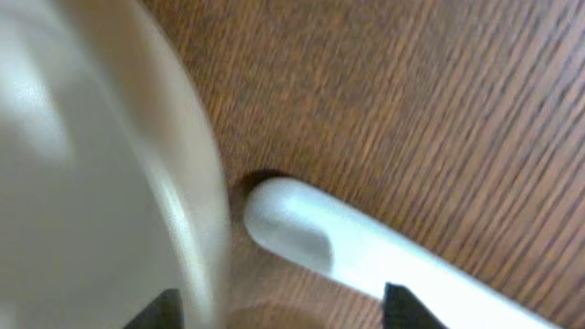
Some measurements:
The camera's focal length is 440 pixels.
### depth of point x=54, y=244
Roughly 13.8 centimetres.

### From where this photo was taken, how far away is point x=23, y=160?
Roughly 12.8 centimetres.

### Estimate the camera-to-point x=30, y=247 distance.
Roughly 14.0 centimetres.

